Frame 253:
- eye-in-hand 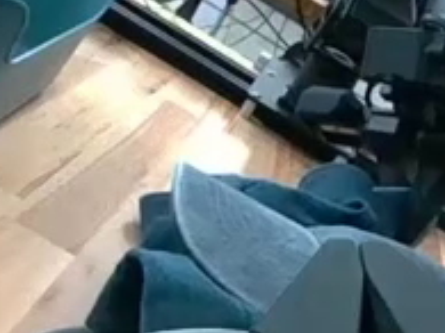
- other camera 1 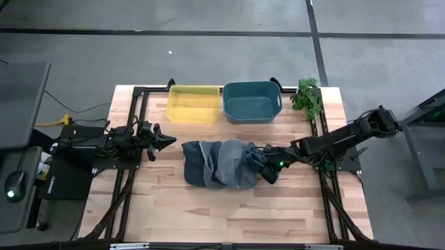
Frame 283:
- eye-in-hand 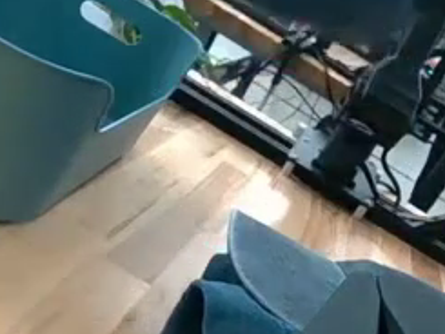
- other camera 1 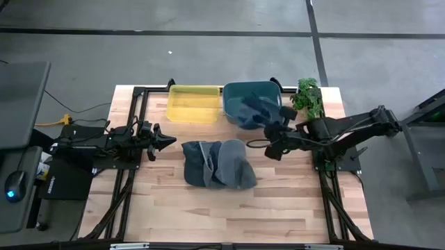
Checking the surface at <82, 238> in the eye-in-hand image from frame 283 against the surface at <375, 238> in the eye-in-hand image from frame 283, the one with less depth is the surface at <82, 238> in the eye-in-hand image from frame 283.
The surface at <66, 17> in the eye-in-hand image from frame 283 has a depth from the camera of 23.4 inches.
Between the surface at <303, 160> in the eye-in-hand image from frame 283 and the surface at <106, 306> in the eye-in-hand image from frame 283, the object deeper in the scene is the surface at <303, 160> in the eye-in-hand image from frame 283.
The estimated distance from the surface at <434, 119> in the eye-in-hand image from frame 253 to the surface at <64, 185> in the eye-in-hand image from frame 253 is 9.2 inches.
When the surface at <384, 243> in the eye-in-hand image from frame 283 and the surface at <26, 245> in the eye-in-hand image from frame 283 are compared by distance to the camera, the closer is the surface at <26, 245> in the eye-in-hand image from frame 283.
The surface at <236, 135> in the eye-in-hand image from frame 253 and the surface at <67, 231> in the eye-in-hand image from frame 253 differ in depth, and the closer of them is the surface at <67, 231> in the eye-in-hand image from frame 253.
